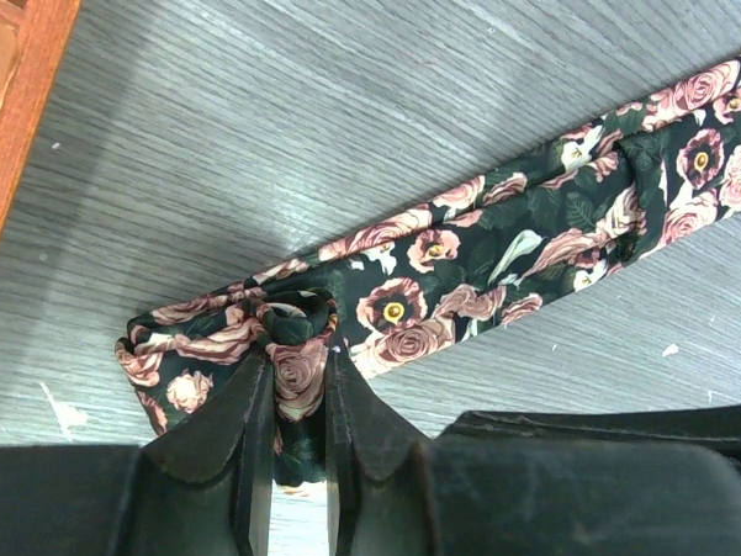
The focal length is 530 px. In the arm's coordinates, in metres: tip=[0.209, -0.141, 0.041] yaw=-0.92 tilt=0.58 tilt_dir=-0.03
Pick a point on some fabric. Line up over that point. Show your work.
Fabric: at (707, 151)
Spot straight below the gripper: (296, 363)
Error right in the picture ≈ 0.172 m
Error up in the picture ≈ 0.045 m
Picture right, in the arm's axes = (cos(yaw), sin(yaw)) = (cos(-0.92), sin(-0.92)) = (0.606, -0.796)
Picture up, in the arm's axes = (-sin(yaw), cos(yaw)) = (0.796, 0.606)
Move = error right × picture right + error up × picture up = 0.172 × (0.606, -0.796) + 0.045 × (0.796, 0.606) = (0.140, -0.110) m
Goal = tip + move = (0.209, -0.141) + (0.140, -0.110) = (0.349, -0.251) m
Length of the move = √(0.140² + (-0.110)²) = 0.178 m
Already lined up (within 0.02 m)? 0.178 ≥ 0.02, so no
